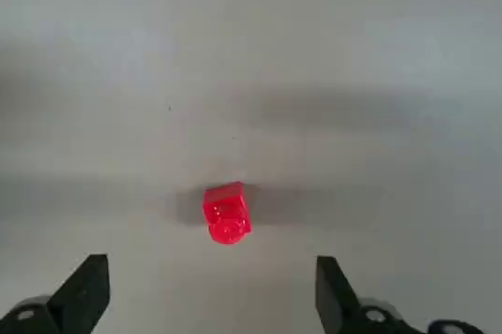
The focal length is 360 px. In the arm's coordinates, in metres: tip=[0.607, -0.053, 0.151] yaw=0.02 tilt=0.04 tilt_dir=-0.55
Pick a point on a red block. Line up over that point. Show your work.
Red block: pixel (225, 207)
Going straight down, the gripper lands at: (220, 177)
Error right in the picture ~ 0.004 m
Error up in the picture ~ -0.014 m
Picture right, in the arm's axes = (cos(yaw), sin(yaw)) = (cos(0.02), sin(0.02)) = (1.000, 0.020)
Picture up, in the arm's axes = (-sin(yaw), cos(yaw)) = (-0.020, 1.000)
Move = error right * picture right + error up * picture up = 0.004 * (1.000, 0.020) + (-0.014) * (-0.020, 1.000) = (0.004, -0.014) m
Goal = tip + move = (0.607, -0.053) + (0.004, -0.014) = (0.611, -0.067) m
Length of the move = sqrt(0.004**2 + (-0.014)**2) = 0.015 m
Lined up before the move (within 0.02 m)? 0.015 < 0.02, so yes
